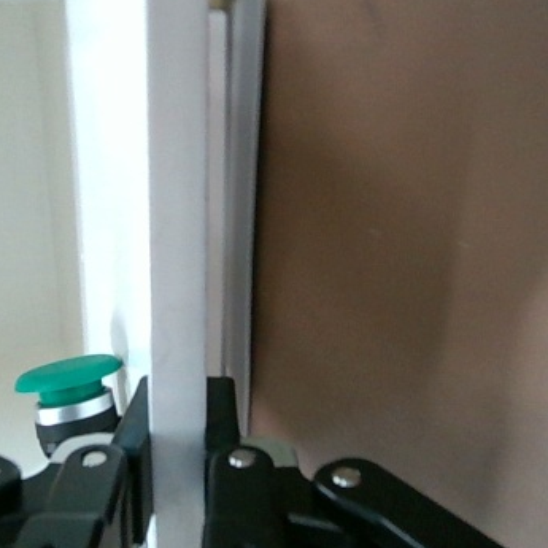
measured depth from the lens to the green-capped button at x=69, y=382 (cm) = 19.7
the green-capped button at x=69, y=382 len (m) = 0.032
